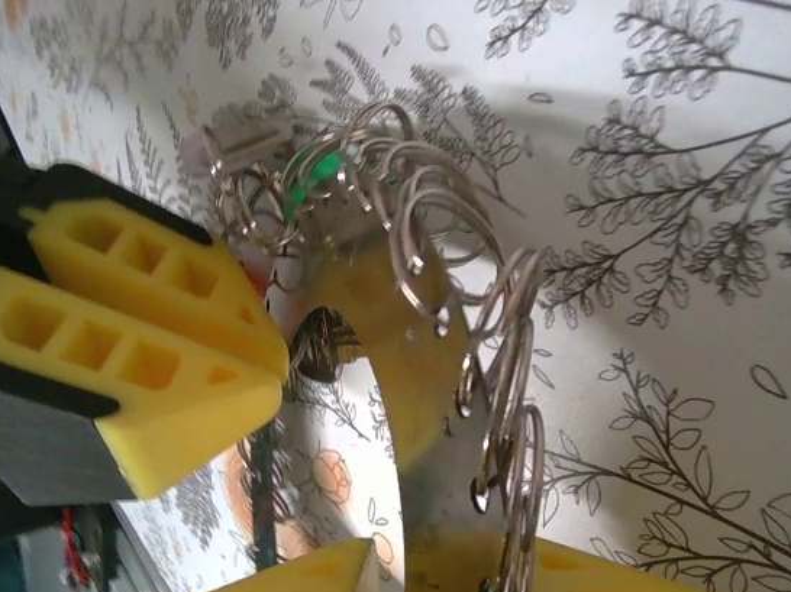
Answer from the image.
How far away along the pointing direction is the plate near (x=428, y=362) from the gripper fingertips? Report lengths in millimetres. 10 mm ahead.
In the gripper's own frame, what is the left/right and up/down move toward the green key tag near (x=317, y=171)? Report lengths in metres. Shift 0.03 m to the left and 0.05 m up.
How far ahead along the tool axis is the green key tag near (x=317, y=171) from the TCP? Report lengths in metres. 0.07 m more.
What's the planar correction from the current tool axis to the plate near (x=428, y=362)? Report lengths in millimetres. The alignment correction needed for the plate near (x=428, y=362) in the end effector's frame is 2 mm to the left and 32 mm up.
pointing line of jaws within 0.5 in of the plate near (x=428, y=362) No
